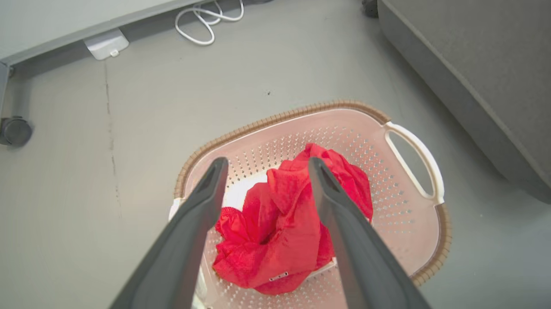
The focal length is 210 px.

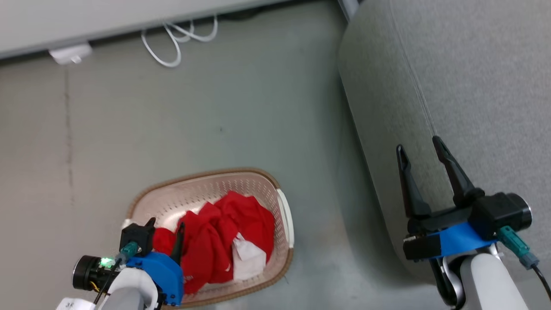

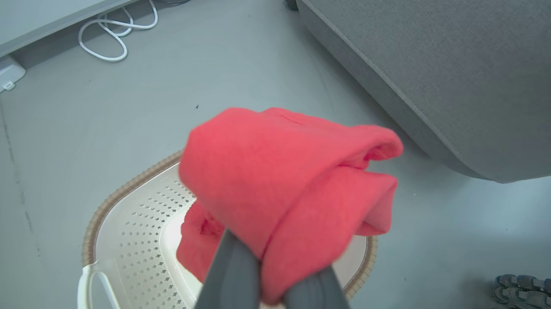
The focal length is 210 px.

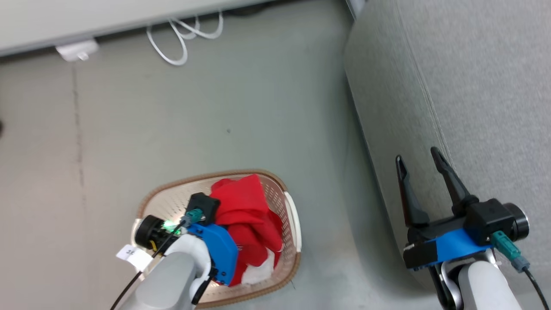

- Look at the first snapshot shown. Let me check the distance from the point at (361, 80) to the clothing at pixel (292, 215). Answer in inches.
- Around 16.4 inches.
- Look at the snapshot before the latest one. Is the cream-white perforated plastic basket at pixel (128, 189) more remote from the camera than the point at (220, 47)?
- Nope.
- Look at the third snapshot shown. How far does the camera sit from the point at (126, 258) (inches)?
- That's 9.9 inches.
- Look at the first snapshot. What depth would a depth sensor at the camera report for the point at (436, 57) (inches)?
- Estimated at 15.0 inches.
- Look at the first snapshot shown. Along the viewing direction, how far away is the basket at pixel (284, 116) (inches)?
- It's 11.2 inches away.
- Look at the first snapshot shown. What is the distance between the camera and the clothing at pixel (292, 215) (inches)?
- The camera is 8.5 inches from the clothing at pixel (292, 215).
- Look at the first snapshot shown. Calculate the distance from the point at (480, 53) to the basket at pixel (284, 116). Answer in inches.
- About 12.7 inches.
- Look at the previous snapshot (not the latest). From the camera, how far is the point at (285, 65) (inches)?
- Approximately 20.2 inches.
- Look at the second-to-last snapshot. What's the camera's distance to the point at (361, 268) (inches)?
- I'd say 8.8 inches.
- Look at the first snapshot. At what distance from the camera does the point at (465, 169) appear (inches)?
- Its depth is about 16.3 inches.
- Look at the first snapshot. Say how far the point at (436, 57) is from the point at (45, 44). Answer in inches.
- ~33.0 inches
